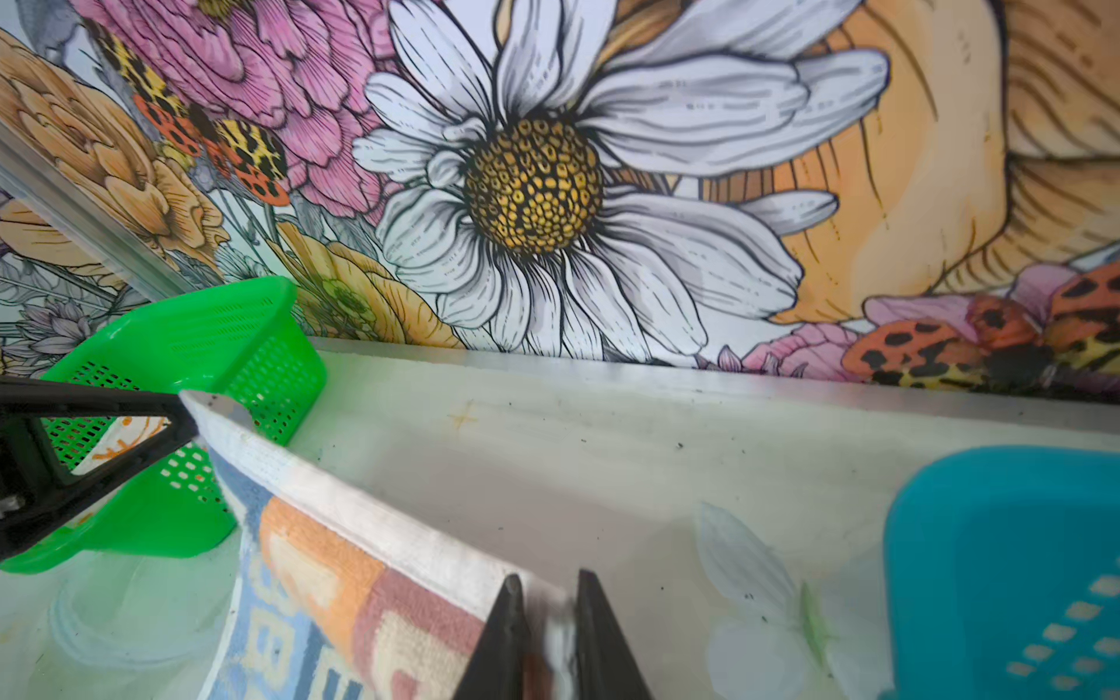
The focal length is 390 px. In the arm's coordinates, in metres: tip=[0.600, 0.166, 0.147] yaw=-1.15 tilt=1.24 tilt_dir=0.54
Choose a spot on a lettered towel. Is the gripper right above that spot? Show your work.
Lettered towel: pixel (347, 567)
Going straight down, the gripper lands at: (544, 595)
Offset right in the picture ≈ -0.082 m
Offset up in the picture ≈ 0.022 m
Picture right, in the arm's axes = (cos(yaw), sin(yaw)) = (cos(-1.15), sin(-1.15)) = (0.408, -0.913)
Picture up, in the arm's axes = (-sin(yaw), cos(yaw)) = (0.913, 0.408)
Move = offset right * picture right + offset up * picture up = -0.082 * (0.408, -0.913) + 0.022 * (0.913, 0.408) = (-0.013, 0.084) m
Goal = tip + move = (0.600, 0.166) + (-0.013, 0.084) = (0.587, 0.250) m
Length of the move = sqrt((-0.013)^2 + 0.084^2) = 0.085 m
Lined up (within 0.02 m)? 0.085 >= 0.02, so no
